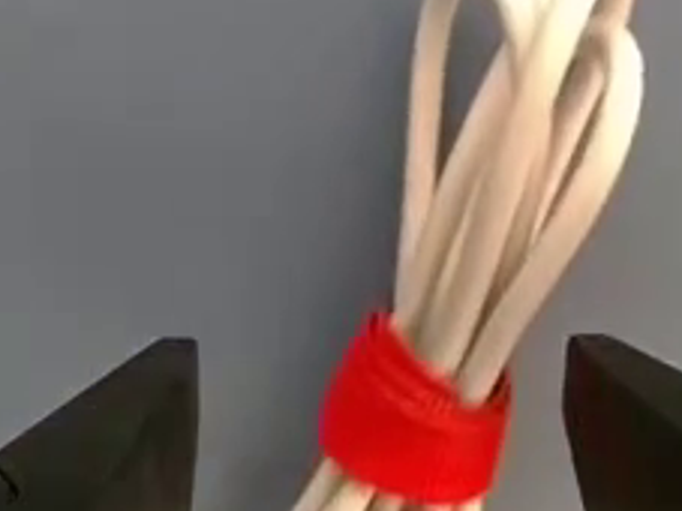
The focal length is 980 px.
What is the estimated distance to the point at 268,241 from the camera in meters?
0.125

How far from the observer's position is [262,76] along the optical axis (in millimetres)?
117

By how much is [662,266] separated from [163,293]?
6.5cm

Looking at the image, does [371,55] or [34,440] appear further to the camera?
[371,55]

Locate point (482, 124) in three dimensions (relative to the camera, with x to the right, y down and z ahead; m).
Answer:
(0.015, -0.014, 0.102)

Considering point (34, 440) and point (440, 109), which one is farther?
point (440, 109)

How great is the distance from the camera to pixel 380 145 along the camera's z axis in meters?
0.121

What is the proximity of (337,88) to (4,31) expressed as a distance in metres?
0.040

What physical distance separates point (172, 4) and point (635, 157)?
0.196 feet

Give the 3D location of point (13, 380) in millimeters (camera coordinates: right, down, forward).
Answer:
(-44, 17, 130)

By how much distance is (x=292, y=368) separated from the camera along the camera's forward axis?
0.430 feet

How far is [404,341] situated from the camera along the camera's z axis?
4.28 inches

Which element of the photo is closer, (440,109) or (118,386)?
(118,386)

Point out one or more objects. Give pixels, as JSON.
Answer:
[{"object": "white cable", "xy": [473, 253]}]

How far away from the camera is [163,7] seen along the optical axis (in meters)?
0.114

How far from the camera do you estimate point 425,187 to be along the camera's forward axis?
0.115 meters

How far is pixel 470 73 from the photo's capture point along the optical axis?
11.7cm

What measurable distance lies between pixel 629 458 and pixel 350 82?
5.4 cm
